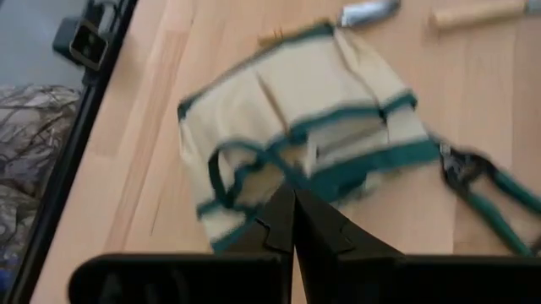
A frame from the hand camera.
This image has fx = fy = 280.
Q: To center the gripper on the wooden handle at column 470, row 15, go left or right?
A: right
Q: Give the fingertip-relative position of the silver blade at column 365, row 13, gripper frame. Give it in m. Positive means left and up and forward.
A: (-0.099, 0.096, 0.257)
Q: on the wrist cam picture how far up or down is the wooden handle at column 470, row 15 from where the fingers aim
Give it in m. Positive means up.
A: 0.092
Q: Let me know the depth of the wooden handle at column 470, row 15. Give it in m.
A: 0.303
